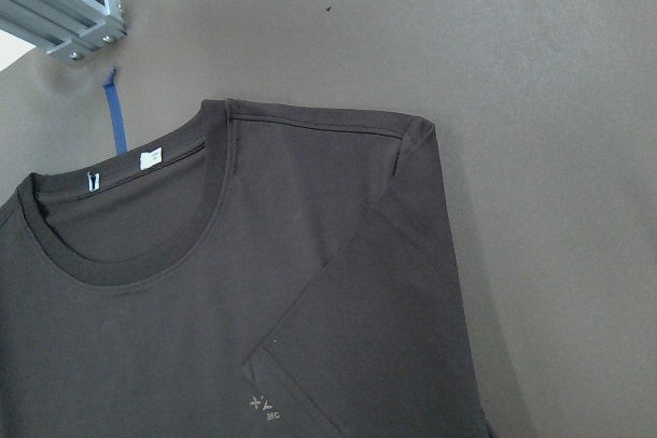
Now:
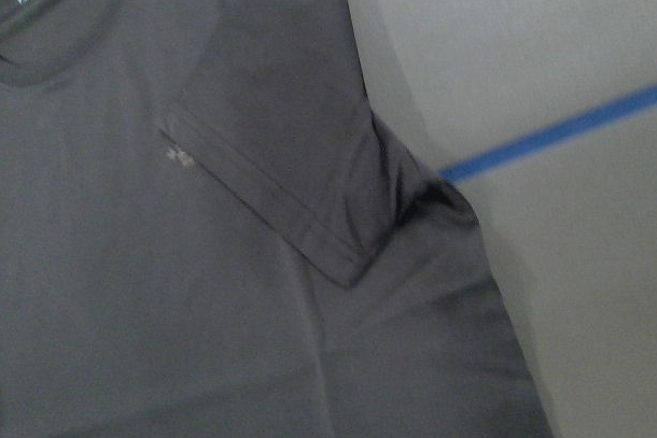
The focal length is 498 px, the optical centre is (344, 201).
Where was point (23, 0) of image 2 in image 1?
[94, 188]
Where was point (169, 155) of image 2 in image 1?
[252, 403]
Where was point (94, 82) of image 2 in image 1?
[170, 299]
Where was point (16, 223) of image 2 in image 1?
[71, 431]
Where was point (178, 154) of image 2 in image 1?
[262, 405]
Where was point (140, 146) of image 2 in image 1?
[219, 384]
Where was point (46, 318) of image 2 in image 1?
out of view
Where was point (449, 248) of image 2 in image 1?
out of view
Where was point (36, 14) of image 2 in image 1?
[108, 207]
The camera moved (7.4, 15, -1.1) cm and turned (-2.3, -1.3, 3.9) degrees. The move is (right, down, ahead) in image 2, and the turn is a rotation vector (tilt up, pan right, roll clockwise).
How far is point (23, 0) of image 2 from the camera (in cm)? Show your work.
Same point in image 1: (94, 188)
Lens distortion: small
Without the rotation = (94, 188) rotated by (2.3, 1.3, -3.9) degrees = (107, 185)
Parallax in y = 185 − 0 = 185 px
Pixels from centre = 185 − 201 = -16 px
Depth = (focal length × move down − pixels from centre × move ahead) / parallax = (498 × 15 − (-16) × (-1.1)) / 185 = (7470 − 17.6) / 185 = 7452.4 / 185 = 40.3 cm
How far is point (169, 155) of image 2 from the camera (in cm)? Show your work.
Same point in image 1: (252, 403)
Lens distortion: small
Without the rotation = (252, 403) rotated by (2.3, 1.3, -3.9) degrees = (278, 385)
Parallax in y = 385 − 155 = 230 px
Pixels from centre = 385 − 201 = 184 px
Depth = (focal length × move down − pixels from centre × move ahead) / parallax = (498 × 15 − 184 × (-1.1)) / 230 = (7470 − (-202.4)) / 230 = 7672.4 / 230 = 33.4 cm
